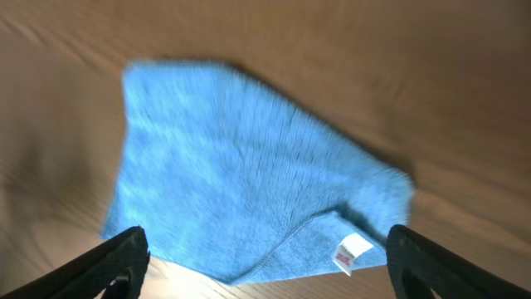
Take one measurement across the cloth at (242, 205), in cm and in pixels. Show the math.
Actual size ≈ 20.2 cm
Opposite edges: (215, 278), (284, 98)
Size in pixels = √((284 − 215)² + (278 − 98)²) = 193 px
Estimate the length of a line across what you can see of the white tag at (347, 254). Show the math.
Actual size ≈ 3.5 cm
Opposite edges: (339, 266), (362, 237)
Size in pixels = √((362 − 339)² + (266 − 237)²) = 37 px
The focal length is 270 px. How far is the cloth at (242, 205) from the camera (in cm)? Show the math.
Distance from the camera = focal length × actual size / size in pixels = 270 × 20.2 / 193 = 28.3 cm
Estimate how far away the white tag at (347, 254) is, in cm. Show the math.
Distance from the camera = focal length × actual size / size in pixels = 270 × 3.5 / 37 = 25.5 cm
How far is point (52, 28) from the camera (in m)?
0.341
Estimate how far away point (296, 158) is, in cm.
26.4
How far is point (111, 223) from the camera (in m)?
0.316
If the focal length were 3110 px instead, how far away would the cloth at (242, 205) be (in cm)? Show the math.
Distance from the camera = focal length × actual size / size in pixels = 3110 × 20.2 / 193 = 325.5 cm
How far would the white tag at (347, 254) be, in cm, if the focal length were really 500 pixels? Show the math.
Distance from the camera = focal length × actual size / size in pixels = 500 × 3.5 / 37 = 47.3 cm
